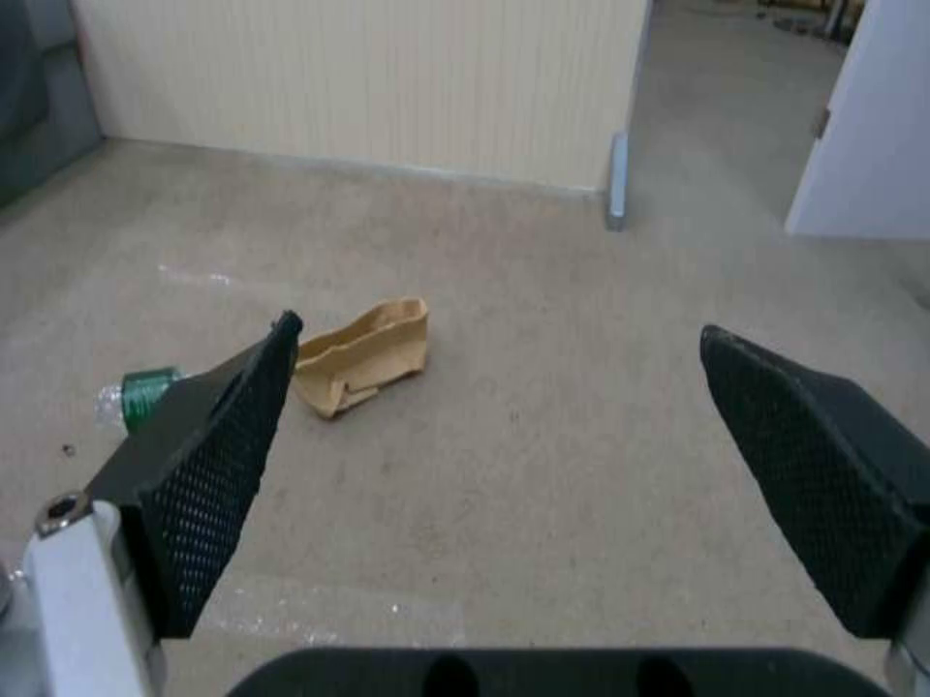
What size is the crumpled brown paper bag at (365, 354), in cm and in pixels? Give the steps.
True size ≈ 18.5 cm
Endpoints: (296, 391), (427, 323)
Apparent size = sqrt((427 - 296)^2 + (391 - 323)^2) = 148 px
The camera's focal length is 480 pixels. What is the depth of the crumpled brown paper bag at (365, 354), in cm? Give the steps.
Distance from the camera = focal length * true size / apparent size = 480 * 18.5 / 148 = 60.0 cm
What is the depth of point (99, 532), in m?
0.065
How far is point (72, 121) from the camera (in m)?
1.030
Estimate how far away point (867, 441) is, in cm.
7.7
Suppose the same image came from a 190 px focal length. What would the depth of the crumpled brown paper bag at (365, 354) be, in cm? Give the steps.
Distance from the camera = focal length * true size / apparent size = 190 * 18.5 / 148 = 23.8 cm
